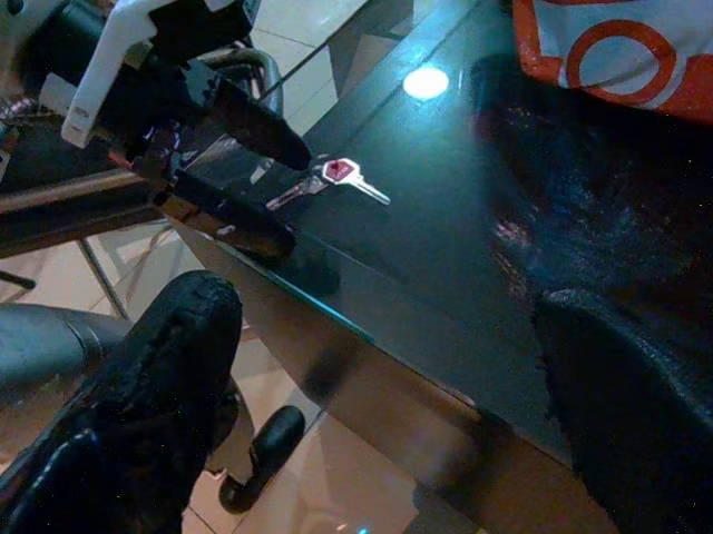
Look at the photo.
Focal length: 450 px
Judging by depth only, is pixel <420, 263> nearer to the viewer than pixel <285, 490>? Return a boolean.
true

Judging by depth only, is pixel <359, 31> nearer to the viewer than pixel <319, 207>? Return a boolean.
false

Judging by depth only, is pixel <406, 504> nearer to the viewer than pixel <599, 132>? Return a boolean.
false

Where along the depth axis is pixel <284, 216>, counting from the camera? A rough figure will do. Reply in plain English.
The estimated depth of pixel <284, 216> from the camera is 11 inches.

I need the actual distance from pixel <359, 31> to pixel <420, 263>, not the on-screen one. A rough figure will do. Reply in plain English.
The Euclidean distance from pixel <359, 31> to pixel <420, 263> measures 10 inches.

Now find how far pixel <599, 132> is from pixel <406, 504>. A rough figure will do. Reply in plain English.
The distance separating pixel <406, 504> and pixel <599, 132> is roughly 25 inches.

